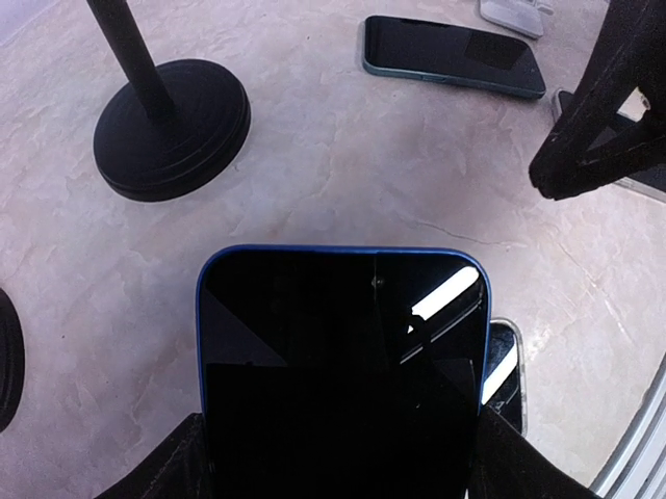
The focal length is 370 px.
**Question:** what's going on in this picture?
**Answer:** a device with a blue rim is up close to the camera above a pale, stone-look table with phones and black stand gear around it.

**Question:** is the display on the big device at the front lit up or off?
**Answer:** off

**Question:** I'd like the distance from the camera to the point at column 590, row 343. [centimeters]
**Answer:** 18.5 centimeters.

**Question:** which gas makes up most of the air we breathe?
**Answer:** nitrogen

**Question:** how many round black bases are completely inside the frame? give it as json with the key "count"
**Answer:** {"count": 1}

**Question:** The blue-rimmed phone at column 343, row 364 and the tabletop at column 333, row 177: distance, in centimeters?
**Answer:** 15.0 centimeters.

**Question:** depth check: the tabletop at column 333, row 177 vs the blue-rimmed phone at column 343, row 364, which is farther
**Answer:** The tabletop.

